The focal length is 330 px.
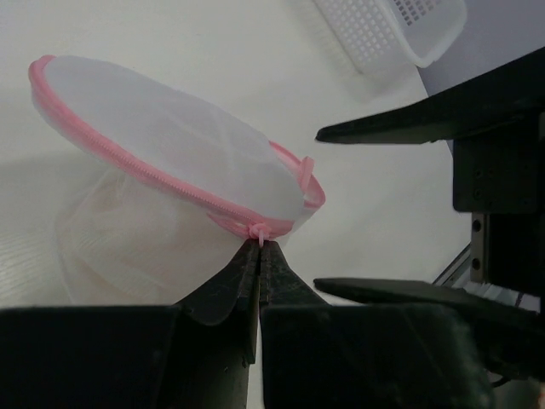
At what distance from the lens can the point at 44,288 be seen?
26.1 cm

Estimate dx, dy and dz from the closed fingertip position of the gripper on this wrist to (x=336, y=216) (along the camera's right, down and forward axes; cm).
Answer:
(9.1, -0.6, 30.8)

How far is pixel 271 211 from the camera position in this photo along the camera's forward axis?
0.498 ft

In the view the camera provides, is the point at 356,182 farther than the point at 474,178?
Yes

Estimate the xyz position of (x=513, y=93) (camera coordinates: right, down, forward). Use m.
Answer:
(0.085, -0.041, 0.117)

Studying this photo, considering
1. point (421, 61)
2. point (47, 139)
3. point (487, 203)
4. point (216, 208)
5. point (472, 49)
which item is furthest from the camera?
point (472, 49)

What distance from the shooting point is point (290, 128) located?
43.9 cm

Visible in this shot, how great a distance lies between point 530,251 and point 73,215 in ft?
1.036

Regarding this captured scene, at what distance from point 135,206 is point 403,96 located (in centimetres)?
52.1

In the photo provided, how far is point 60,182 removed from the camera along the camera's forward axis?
28.1cm

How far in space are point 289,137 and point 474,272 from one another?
0.303 metres

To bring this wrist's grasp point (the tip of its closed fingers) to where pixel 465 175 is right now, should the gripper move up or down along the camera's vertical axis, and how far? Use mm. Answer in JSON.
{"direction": "up", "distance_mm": 34}

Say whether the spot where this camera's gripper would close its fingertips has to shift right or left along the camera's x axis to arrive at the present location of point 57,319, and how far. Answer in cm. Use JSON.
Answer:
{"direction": "left", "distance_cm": 1.6}

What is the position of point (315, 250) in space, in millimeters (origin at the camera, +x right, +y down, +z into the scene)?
(52, 53, 424)

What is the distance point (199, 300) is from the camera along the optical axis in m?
0.080

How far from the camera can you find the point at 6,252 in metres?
0.252

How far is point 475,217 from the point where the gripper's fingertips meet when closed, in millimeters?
114

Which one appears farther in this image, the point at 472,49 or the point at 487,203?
the point at 472,49

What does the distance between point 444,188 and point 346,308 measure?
2.210 ft

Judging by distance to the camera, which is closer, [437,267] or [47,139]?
[47,139]

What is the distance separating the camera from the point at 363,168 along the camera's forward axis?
0.508 m

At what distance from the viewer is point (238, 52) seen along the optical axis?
0.414 m

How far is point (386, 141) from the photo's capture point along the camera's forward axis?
0.163m

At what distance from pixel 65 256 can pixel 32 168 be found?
0.078 meters

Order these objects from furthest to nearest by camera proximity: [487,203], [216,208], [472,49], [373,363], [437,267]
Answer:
[472,49] → [437,267] → [487,203] → [216,208] → [373,363]

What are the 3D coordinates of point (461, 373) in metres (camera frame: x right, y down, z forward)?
(0.017, 0.015, 0.030)

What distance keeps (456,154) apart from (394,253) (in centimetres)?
35.8
